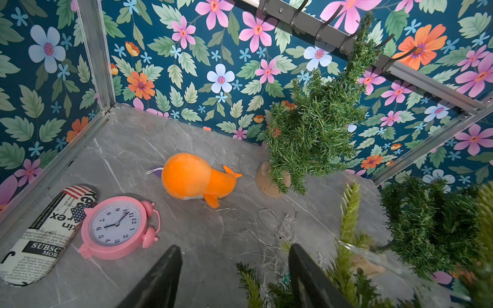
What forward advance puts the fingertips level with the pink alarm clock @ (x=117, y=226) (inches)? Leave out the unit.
6.8
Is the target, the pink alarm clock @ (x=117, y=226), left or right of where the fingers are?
left
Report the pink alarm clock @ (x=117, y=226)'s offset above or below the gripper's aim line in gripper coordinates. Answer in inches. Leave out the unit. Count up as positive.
-6.9
